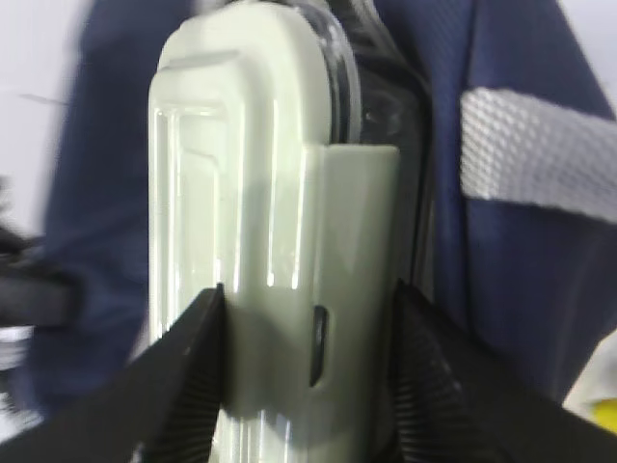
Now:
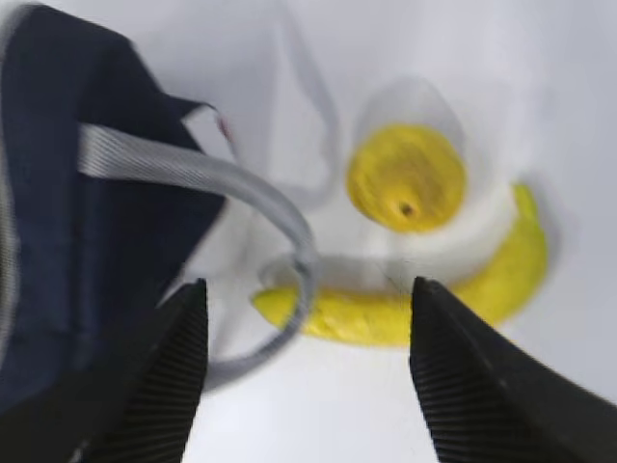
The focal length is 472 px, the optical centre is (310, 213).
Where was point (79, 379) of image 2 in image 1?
on the gripper
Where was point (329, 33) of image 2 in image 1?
out of view
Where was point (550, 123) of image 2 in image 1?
out of view
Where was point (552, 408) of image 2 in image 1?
on the gripper
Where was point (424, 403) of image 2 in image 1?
on the gripper
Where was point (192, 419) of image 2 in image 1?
on the gripper
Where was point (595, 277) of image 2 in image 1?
out of view
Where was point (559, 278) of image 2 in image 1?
out of view
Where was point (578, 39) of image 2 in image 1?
out of view
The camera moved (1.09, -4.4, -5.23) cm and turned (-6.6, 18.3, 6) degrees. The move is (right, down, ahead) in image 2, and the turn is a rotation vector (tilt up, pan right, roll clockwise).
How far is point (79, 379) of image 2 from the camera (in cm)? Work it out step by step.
In image 1: it moves with the camera, so can't triangulate
Depth by eye: about 7.7 cm
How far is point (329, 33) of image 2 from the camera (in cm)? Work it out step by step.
In image 1: out of view, so can't triangulate
Depth by eye: about 33.8 cm
